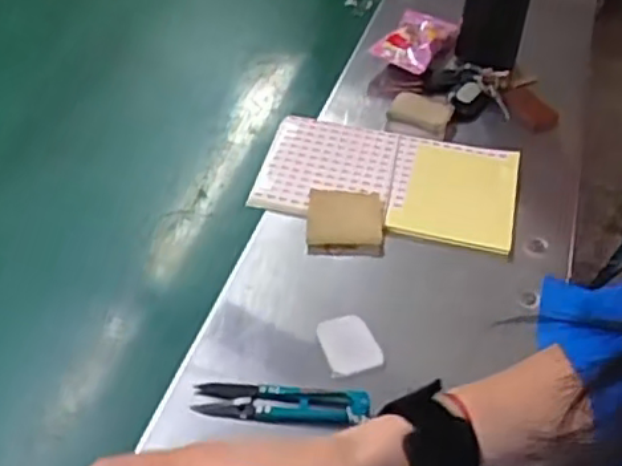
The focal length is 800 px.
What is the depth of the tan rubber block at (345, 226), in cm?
62.9
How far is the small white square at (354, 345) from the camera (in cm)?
54.6
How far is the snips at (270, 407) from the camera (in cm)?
50.1
